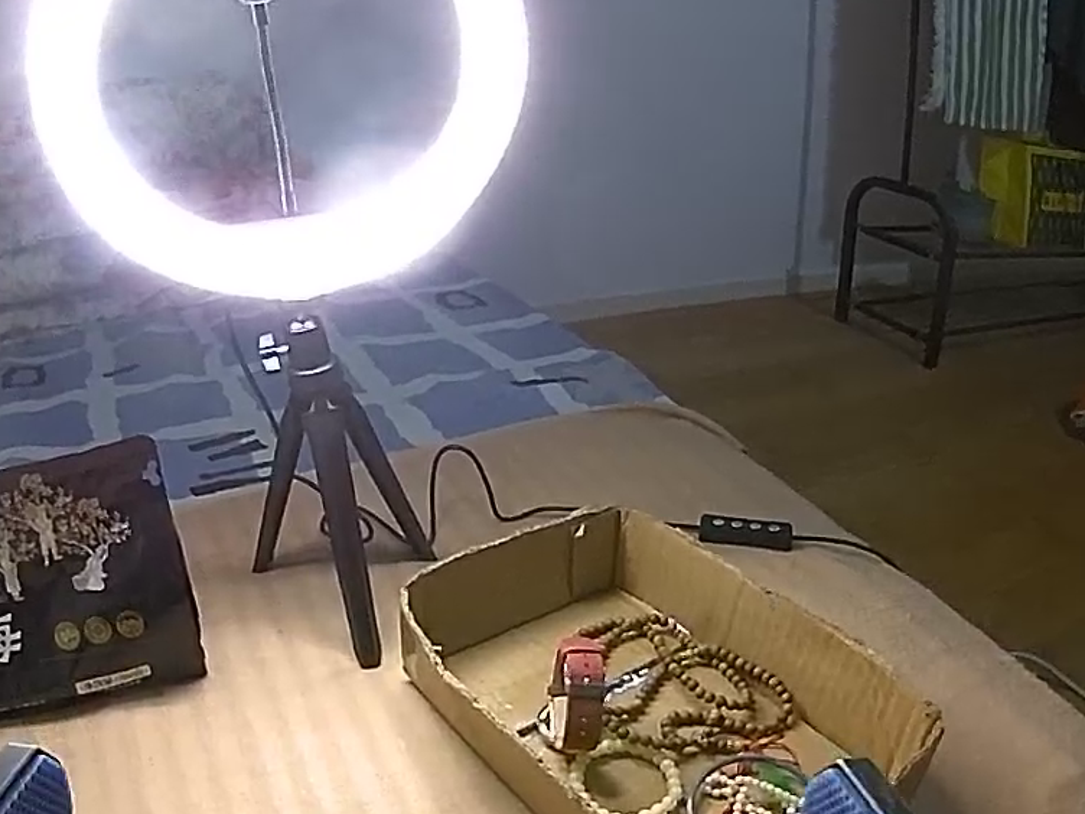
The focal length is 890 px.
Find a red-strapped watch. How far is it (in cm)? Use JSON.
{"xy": [580, 690], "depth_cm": 42.0}
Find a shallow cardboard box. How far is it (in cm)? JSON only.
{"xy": [873, 671], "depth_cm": 41.1}
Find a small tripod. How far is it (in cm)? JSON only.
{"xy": [309, 361], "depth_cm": 51.0}
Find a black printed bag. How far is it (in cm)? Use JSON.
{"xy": [0, 592], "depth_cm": 47.4}
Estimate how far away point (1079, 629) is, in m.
0.993
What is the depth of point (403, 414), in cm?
86.9
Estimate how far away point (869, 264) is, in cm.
223.2
